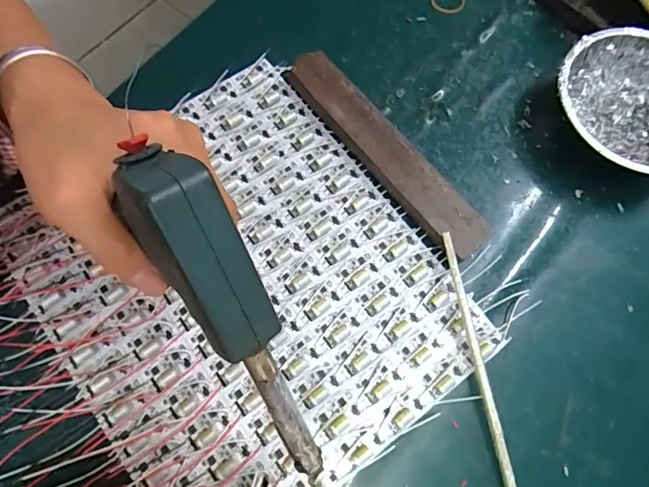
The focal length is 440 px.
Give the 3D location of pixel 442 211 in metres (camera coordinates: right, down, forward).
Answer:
(0.087, -0.023, 0.315)

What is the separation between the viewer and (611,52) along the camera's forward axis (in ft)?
1.146

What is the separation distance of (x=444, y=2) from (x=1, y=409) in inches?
18.34

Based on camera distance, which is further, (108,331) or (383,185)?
(383,185)

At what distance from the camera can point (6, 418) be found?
277 mm

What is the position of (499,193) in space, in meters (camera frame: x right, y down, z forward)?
(0.136, -0.039, 0.336)

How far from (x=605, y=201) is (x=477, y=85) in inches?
5.50

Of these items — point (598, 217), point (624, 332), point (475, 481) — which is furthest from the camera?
point (598, 217)

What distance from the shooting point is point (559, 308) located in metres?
0.307

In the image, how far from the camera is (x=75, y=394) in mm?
281

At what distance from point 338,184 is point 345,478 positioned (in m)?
0.201

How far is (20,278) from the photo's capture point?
305mm

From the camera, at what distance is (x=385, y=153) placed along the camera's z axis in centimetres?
32.7

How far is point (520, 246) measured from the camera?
1.063 feet

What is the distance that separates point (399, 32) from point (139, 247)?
297mm

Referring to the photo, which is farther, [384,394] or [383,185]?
[383,185]

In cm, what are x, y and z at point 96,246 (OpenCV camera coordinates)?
(-10.4, 0.1, 20.3)

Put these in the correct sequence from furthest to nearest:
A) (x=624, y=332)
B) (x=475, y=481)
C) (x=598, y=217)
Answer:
(x=598, y=217)
(x=624, y=332)
(x=475, y=481)

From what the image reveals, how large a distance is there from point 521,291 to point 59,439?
319mm

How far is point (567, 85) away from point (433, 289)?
0.623 feet

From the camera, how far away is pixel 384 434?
279 mm

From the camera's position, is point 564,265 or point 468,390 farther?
point 564,265

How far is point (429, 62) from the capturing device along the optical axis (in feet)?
1.222
